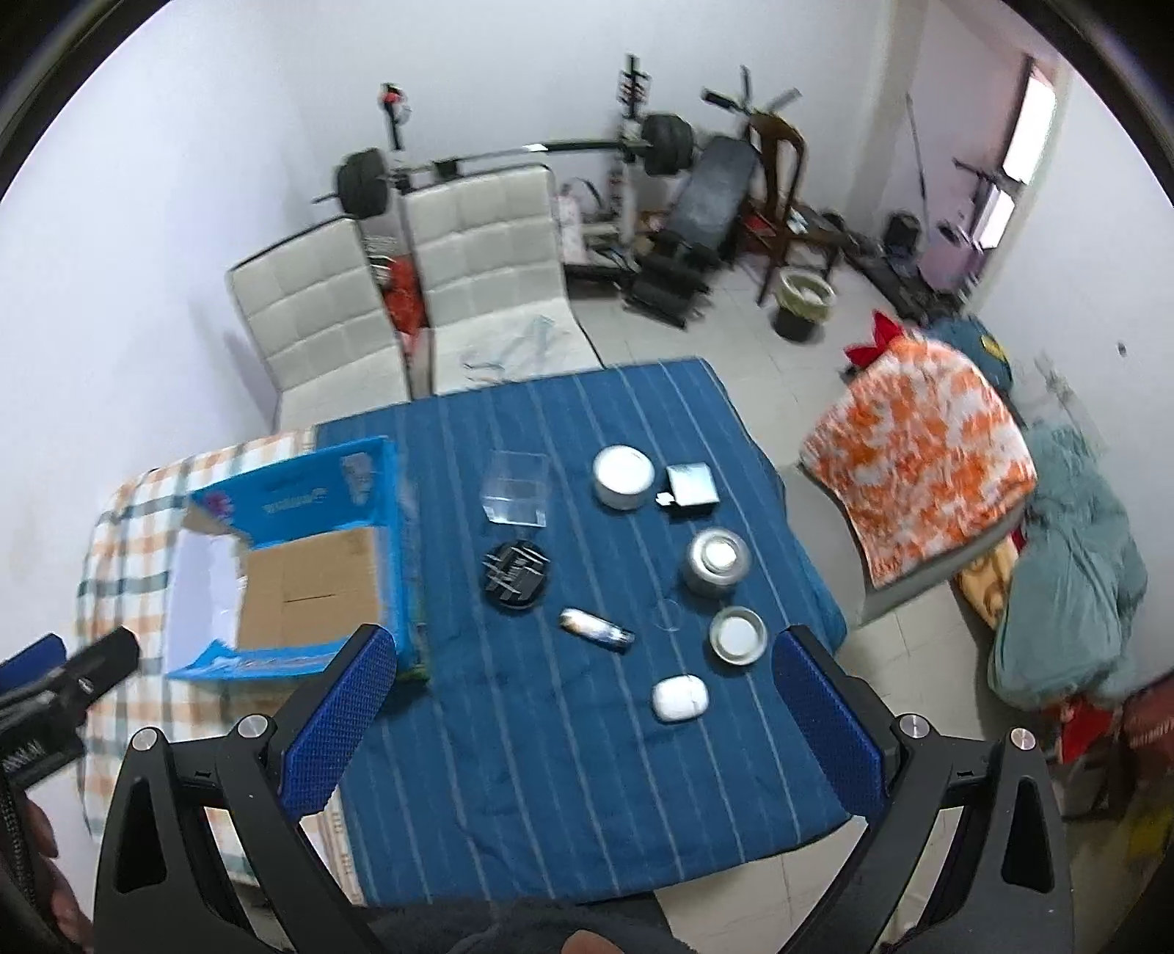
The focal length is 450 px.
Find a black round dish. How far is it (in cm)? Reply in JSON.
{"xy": [516, 577], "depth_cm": 48.4}
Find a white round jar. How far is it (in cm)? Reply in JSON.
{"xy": [623, 475], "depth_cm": 53.4}
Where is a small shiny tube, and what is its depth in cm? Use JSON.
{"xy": [599, 628], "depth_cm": 47.0}
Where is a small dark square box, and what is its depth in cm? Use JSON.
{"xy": [690, 485], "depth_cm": 53.7}
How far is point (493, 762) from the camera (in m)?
0.406
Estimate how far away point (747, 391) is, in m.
1.627
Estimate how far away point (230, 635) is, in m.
0.445
